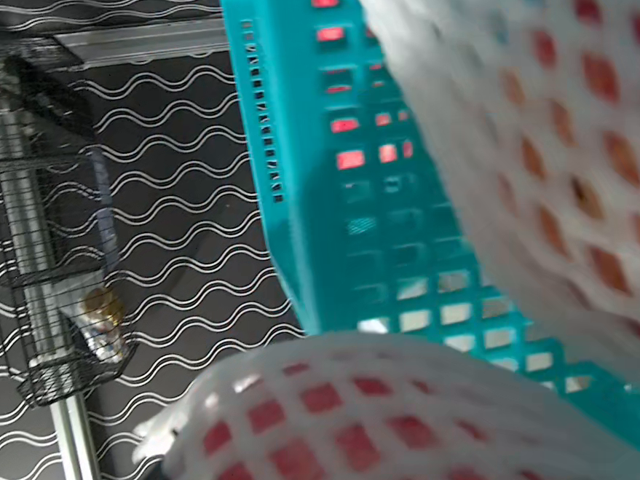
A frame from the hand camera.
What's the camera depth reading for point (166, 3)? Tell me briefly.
About 60.2 centimeters.
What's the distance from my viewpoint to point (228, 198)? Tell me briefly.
It's 72.9 centimeters away.
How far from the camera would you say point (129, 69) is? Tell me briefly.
69.2 centimeters.
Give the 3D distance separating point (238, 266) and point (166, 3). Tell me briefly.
roughly 33.7 centimeters
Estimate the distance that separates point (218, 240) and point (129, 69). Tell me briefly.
24.7 centimeters
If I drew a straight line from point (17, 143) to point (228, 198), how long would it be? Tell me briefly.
Roughly 26.0 centimeters.
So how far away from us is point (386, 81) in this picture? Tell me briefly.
Point (386, 81) sits about 13.9 centimeters away.
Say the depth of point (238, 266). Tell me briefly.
I'd estimate 73.9 centimeters.
